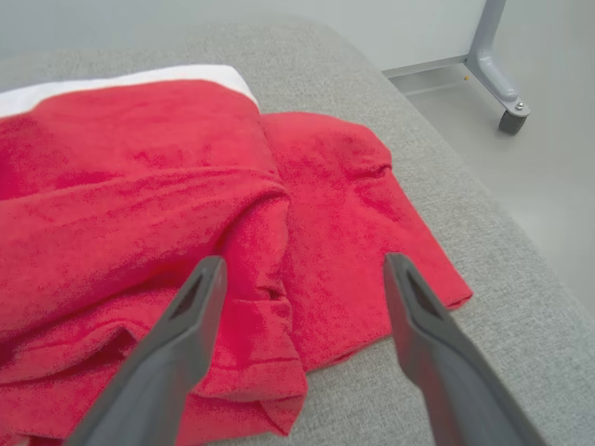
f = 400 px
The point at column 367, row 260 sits 18.5 cm from the camera.
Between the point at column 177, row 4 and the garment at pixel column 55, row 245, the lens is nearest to the garment at pixel column 55, row 245.
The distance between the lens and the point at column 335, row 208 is 19.8 cm.
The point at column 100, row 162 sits 16.1 cm from the camera.
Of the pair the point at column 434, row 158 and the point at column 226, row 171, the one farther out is the point at column 434, row 158.
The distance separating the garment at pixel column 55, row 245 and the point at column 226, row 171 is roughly 6.5 cm.
